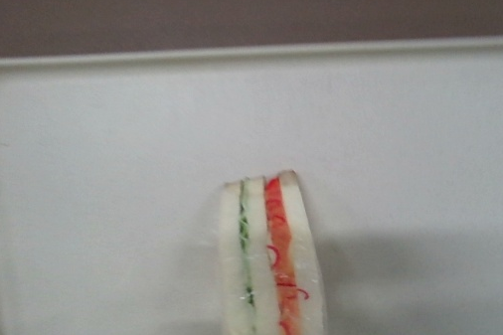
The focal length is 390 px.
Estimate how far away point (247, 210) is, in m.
0.221
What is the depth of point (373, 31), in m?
0.239
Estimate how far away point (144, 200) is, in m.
0.246
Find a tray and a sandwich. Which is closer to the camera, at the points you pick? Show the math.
Tray: at (93, 179), depth ≈ 24.3 cm
Sandwich: at (267, 308), depth ≈ 18.3 cm
Depths: 18.3 < 24.3
Answer: sandwich
